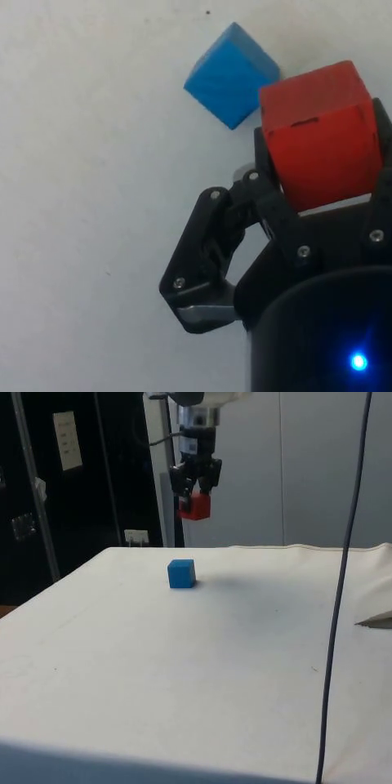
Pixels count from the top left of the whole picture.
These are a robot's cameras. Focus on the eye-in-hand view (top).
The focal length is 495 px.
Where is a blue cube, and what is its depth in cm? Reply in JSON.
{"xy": [230, 76], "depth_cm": 35.0}
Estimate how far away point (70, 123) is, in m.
0.432
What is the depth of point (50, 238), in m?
0.502
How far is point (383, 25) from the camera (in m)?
0.375
